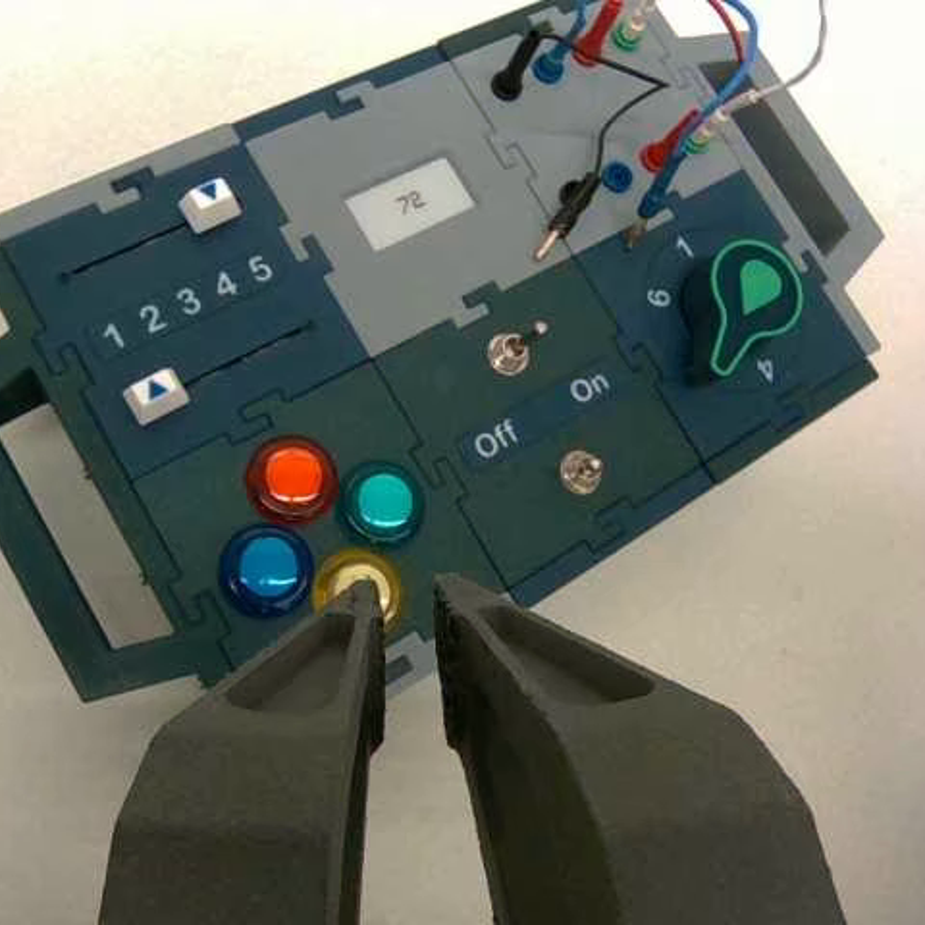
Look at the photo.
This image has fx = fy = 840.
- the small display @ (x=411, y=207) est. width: 1.0 inches
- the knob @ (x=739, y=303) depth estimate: 12.9 inches
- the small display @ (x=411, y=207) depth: 13.1 inches
